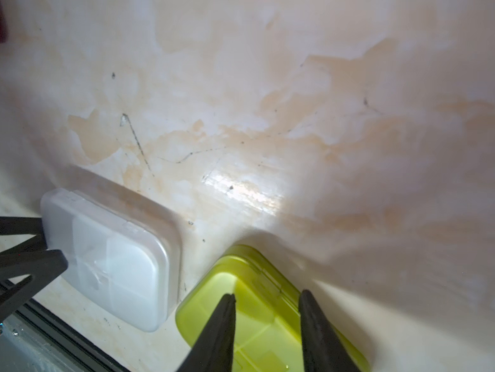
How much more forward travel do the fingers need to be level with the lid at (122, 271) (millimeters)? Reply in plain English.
The fingertips would draw even with the lid at (122, 271) after a forward move of 31 mm.
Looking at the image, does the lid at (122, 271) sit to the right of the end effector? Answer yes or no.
No.
